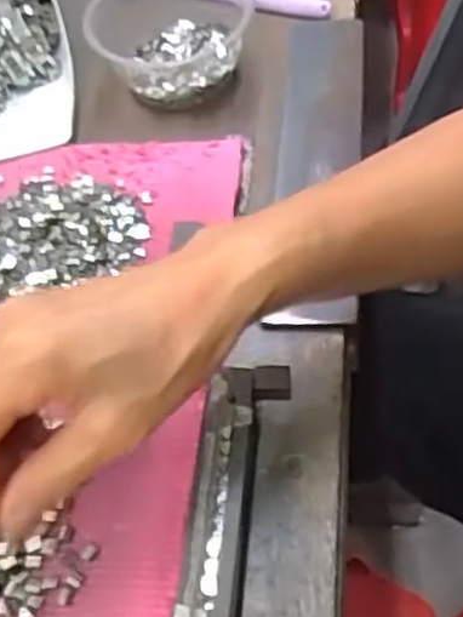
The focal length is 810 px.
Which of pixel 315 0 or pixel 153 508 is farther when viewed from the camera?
pixel 315 0

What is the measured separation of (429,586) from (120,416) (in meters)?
0.850

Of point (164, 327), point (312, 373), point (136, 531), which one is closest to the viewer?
point (164, 327)

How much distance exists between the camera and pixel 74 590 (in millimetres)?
348

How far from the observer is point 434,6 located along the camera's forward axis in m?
1.351

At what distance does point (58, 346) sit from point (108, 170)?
0.227 metres

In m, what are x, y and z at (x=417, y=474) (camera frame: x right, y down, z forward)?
(0.131, 0.116, 0.581)

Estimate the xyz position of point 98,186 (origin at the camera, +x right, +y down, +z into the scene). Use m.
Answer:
(-0.078, -0.072, 0.474)

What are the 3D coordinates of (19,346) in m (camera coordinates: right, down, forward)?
(-0.073, 0.013, 0.282)

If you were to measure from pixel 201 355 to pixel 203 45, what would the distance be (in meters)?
0.309

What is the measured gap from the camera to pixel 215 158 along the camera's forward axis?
48.1 centimetres

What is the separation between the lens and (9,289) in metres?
0.436

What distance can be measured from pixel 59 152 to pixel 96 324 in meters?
0.242

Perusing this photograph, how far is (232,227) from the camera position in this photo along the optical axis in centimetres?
33.2

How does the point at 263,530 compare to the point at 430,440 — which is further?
the point at 430,440

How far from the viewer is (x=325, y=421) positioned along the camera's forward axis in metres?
0.394

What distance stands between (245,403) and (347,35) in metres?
0.291

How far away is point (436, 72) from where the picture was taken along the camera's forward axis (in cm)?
91.8

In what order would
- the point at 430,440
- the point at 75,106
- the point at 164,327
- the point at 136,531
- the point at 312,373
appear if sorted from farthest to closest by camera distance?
the point at 430,440 > the point at 75,106 > the point at 312,373 > the point at 136,531 > the point at 164,327

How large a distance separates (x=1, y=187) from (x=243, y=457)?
0.240 meters

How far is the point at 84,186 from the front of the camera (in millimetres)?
472

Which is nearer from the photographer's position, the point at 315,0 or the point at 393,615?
the point at 315,0

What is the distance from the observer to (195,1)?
576mm
